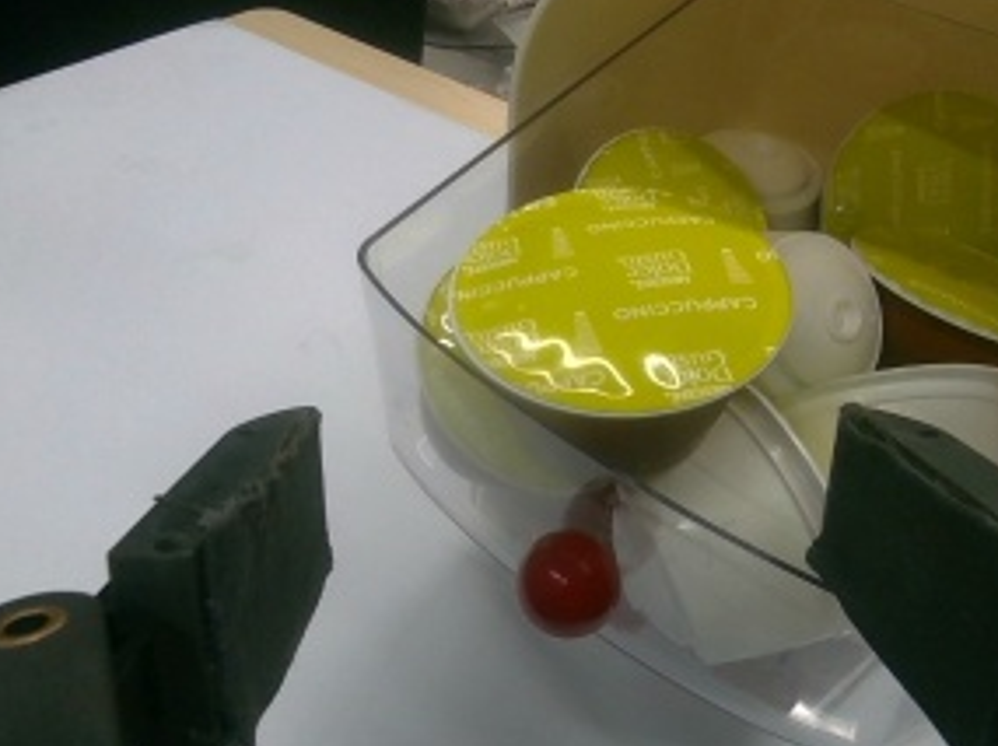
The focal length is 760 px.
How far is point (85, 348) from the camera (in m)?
0.32
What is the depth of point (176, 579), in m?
0.06
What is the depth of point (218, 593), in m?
0.07
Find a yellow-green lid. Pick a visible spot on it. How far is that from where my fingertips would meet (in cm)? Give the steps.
Where the fingertips would meet: at (563, 446), depth ~ 11.2 cm
Yellow-green lid: at (656, 159), depth ~ 18.8 cm
Ahead = object depth - fingertip depth = 18.8 - 11.2 = 7.6 cm
Right of the fingertips ~ 2.9 cm
Down from the fingertips ~ -6.6 cm
Straight-line distance = sqrt(ahead**2 + right**2 + down**2) = sqrt(7.6**2 + 2.9**2 + (-6.6)**2) = 10.5 cm
